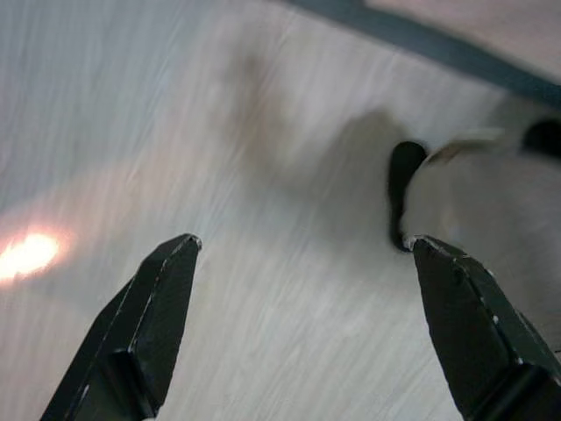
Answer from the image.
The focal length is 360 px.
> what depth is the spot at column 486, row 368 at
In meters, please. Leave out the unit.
0.073
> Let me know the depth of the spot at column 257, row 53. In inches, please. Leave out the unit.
22.3
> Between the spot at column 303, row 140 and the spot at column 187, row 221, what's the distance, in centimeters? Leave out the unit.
24.8
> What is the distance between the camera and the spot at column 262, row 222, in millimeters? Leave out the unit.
623
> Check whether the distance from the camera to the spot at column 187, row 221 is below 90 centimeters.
Yes.
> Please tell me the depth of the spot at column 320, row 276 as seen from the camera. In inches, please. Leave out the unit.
25.0
